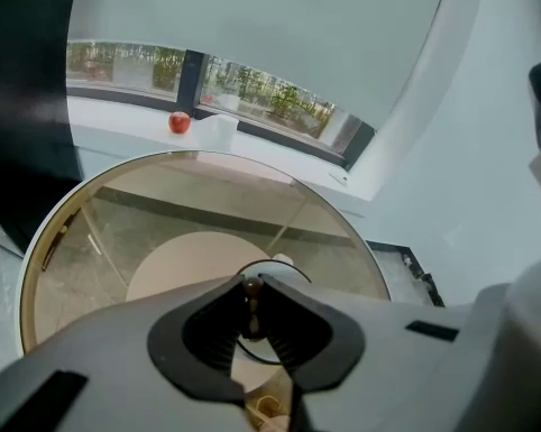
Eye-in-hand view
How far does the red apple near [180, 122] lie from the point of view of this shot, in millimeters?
488 millimeters
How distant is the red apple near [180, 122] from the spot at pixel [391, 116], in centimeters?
95.3 centimeters
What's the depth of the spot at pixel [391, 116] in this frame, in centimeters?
66.6 centimeters
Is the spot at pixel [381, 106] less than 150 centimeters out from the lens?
yes
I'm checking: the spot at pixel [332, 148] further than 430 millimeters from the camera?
yes
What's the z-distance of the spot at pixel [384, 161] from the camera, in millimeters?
726 millimeters
